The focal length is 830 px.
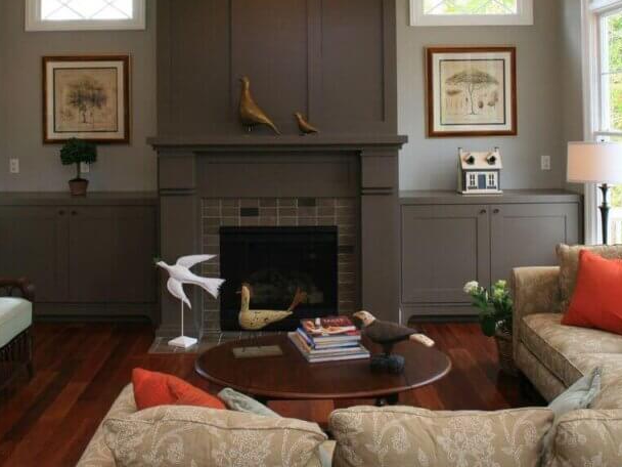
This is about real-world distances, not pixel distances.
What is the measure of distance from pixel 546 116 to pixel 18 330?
434cm

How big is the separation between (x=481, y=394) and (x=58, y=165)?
3864mm

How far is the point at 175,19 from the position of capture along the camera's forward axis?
18.6ft

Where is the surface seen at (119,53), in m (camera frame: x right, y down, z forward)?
(-1.52, -1.43, 6.49)

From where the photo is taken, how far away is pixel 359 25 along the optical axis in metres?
5.73

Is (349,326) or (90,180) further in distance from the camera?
(90,180)

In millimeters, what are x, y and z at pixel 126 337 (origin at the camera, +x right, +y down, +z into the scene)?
(-1322, 743, 5860)

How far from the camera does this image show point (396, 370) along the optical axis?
131 inches

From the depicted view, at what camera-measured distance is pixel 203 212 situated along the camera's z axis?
5791 millimetres

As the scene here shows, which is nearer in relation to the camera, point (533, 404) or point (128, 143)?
point (533, 404)

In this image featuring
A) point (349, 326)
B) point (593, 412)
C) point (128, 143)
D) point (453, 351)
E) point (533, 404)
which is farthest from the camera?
point (128, 143)

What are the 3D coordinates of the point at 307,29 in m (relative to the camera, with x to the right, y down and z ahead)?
(-0.03, -1.41, 5.72)

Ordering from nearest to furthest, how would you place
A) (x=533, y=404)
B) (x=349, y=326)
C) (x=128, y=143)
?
(x=349, y=326)
(x=533, y=404)
(x=128, y=143)

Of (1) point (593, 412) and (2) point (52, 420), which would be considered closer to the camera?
(1) point (593, 412)

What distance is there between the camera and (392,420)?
5.89 ft

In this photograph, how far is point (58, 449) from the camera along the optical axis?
3740 millimetres

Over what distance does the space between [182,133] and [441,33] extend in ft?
7.57

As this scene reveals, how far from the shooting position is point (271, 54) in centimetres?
571

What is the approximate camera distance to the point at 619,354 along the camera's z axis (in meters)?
3.69

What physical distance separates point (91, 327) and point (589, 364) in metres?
3.83

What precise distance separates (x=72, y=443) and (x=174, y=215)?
7.11ft

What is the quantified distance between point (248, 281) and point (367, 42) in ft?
6.14

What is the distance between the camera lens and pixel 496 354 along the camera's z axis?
5.43 metres
